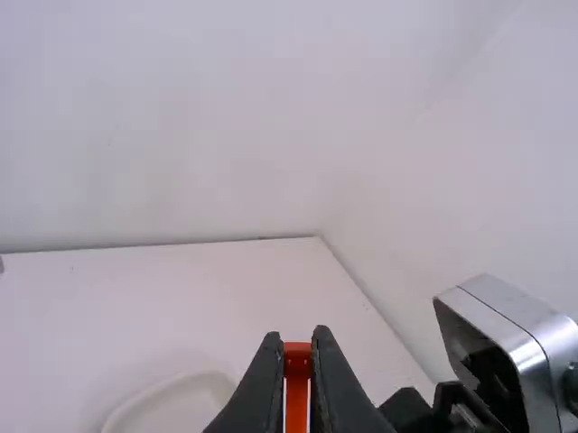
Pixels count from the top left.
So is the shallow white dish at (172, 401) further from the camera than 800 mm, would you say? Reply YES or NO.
NO
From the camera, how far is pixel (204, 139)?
554 mm
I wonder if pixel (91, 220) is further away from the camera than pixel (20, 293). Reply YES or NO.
YES
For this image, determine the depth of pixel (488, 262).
795 mm
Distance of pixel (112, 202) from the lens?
538 mm
